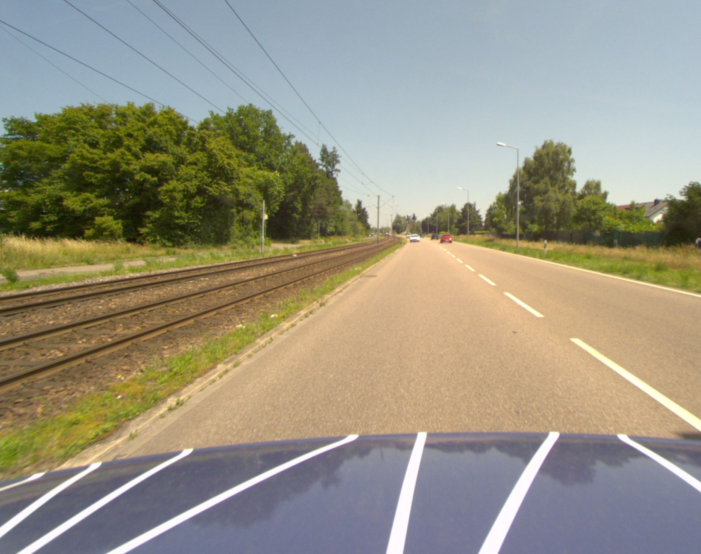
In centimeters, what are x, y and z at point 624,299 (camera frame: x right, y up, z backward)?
(660, -59, -842)

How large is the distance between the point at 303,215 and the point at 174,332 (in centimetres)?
5557

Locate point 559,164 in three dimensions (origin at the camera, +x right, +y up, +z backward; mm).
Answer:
(29062, 15417, -48571)

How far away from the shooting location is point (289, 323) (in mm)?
7745

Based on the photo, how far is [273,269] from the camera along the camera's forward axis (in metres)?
18.5

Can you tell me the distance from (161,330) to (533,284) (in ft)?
32.1

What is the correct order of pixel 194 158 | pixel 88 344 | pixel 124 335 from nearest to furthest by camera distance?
1. pixel 88 344
2. pixel 124 335
3. pixel 194 158

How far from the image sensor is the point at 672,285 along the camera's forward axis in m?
9.97

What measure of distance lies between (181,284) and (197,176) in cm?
2248

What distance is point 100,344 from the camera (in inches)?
276

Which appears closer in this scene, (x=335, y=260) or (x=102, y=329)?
(x=102, y=329)

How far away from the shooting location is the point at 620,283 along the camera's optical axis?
438 inches

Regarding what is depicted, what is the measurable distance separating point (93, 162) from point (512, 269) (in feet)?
100

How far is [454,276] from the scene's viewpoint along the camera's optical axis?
14.8m

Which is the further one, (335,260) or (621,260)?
(335,260)

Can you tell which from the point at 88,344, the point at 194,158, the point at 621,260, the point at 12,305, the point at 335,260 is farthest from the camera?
the point at 194,158

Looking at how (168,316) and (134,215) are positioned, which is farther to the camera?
(134,215)

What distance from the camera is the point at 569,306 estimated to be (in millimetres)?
7993

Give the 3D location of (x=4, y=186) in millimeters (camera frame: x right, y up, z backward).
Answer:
(-25055, 7011, -33968)

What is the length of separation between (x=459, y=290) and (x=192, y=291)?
25.2 ft

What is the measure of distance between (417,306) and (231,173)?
92.5 ft

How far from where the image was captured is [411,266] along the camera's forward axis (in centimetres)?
1949

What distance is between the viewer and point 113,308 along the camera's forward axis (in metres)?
9.85
